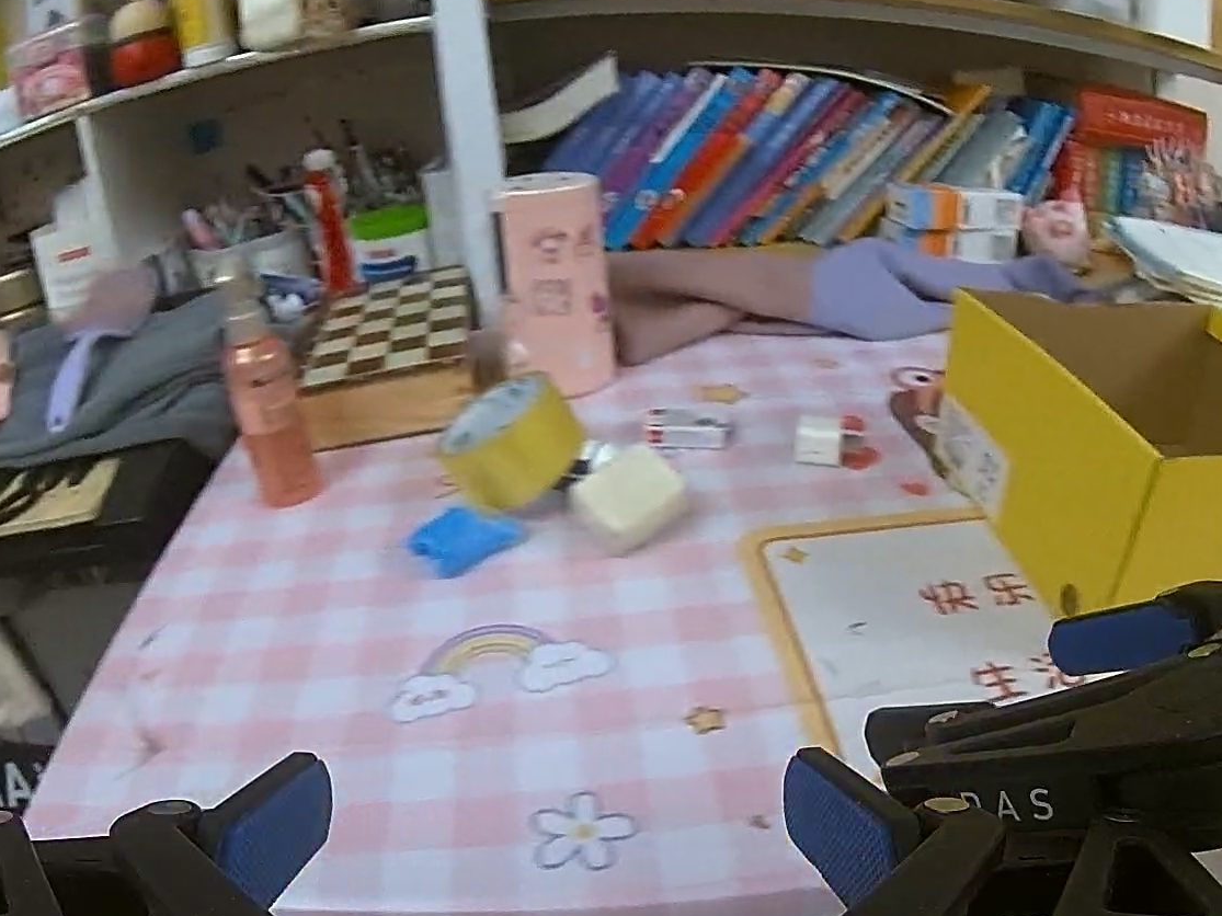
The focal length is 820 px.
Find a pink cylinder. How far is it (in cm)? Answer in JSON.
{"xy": [548, 216], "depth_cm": 52.8}
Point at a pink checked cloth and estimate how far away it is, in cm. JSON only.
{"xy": [536, 814], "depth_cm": 31.3}
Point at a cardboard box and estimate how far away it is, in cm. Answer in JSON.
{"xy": [1133, 448], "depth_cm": 28.6}
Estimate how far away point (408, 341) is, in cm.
60.8
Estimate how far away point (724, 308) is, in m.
0.677
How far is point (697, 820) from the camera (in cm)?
30.4
